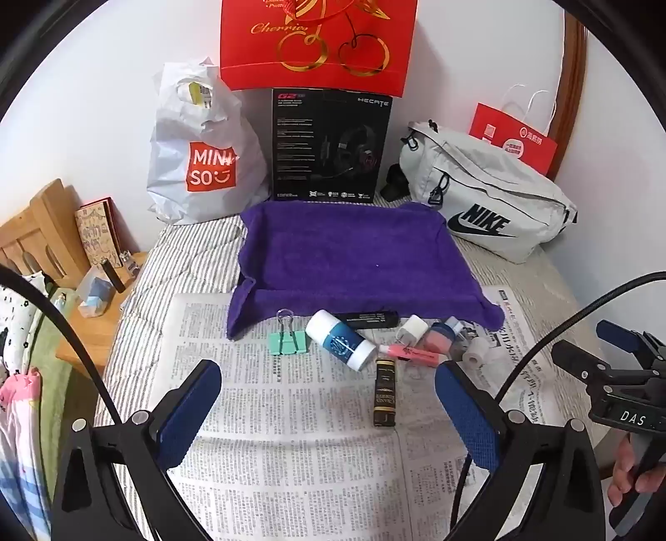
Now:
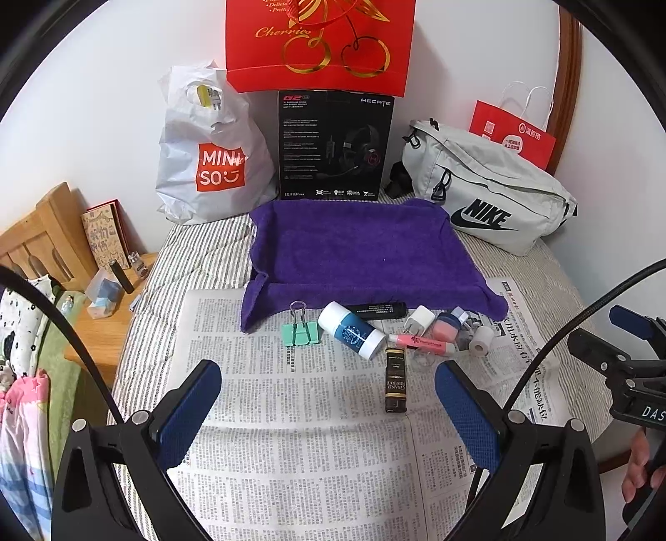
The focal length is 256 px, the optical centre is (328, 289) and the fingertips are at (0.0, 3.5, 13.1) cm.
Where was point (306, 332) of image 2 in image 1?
[293, 341]
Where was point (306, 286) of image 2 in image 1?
[294, 293]
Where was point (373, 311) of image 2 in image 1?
[363, 320]
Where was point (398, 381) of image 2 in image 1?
[387, 394]
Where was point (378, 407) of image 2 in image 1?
[366, 420]
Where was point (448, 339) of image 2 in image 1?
[442, 351]
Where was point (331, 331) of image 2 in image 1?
[320, 340]
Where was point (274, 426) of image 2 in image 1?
[258, 437]
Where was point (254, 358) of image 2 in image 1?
[239, 366]
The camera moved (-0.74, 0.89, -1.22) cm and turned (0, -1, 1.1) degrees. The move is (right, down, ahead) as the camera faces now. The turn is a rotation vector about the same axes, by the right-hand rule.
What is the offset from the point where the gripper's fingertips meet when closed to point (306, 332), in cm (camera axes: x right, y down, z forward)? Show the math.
In image 1: (293, 341)
Lens distortion: small
Without the rotation = (293, 341) rotated by (0, 1, -1.1) degrees = (299, 342)
Parallax in y = 342 - 332 = 10 px
Pixels from centre = 342 - 289 = 53 px
Depth = (focal length · move down - pixels from centre · move ahead) / parallax = (256 · 0.89 - 53 · (-1.22)) / 10 = (227.84 - (-64.66)) / 10 = 292.5 / 10 = 29.2 cm
Right of the camera = (x - centre x) · depth / focal length = (306 - 328) · 29.2 / 256 = -2.5 cm
Down from the camera = (y - centre y) · depth / focal length = (332 - 289) · 29.2 / 256 = 4.9 cm
Offset = (right, down, depth) - fingertips = (-2.5, 4.9, 29.2) - (0.0, 3.5, 13.1) = (-2.5, 1.4, 16.1) cm
If I closed now, would that point be between the fingertips? no
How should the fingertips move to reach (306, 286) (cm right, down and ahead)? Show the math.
In image 1: (294, 293)
Lens distortion: small
Without the rotation = (294, 293) rotated by (0, 1, -1.1) degrees = (299, 294)
Parallax in y = 294 - 286 = 8 px, too small to triangulate
Depth by eye ≈ 30.9 cm
Right of the camera ≈ -2.8 cm
Down from the camera ≈ -0.3 cm
Offset = (right, down, depth) - fingertips = (-2.8, -0.3, 30.9) - (0.0, 3.5, 13.1) = (-2.8, -3.8, 17.8) cm
If I closed now, would that point be between the fingertips? no
